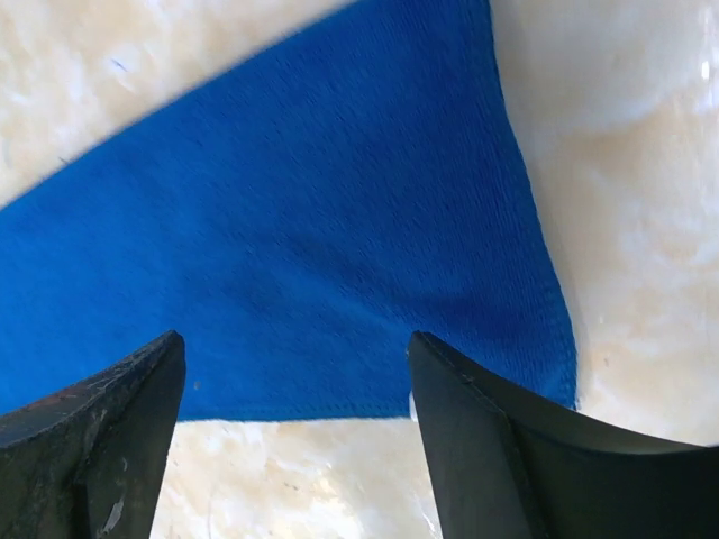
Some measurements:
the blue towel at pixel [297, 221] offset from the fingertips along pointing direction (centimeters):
5.4
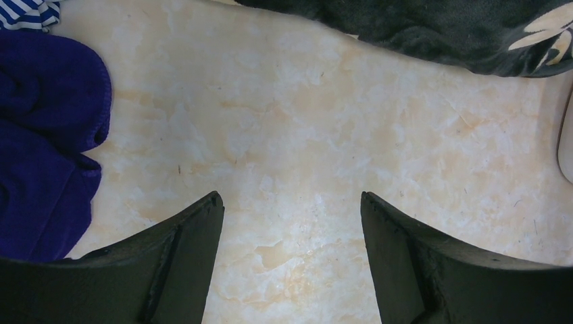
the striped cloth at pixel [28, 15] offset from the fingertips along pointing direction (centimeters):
15.0
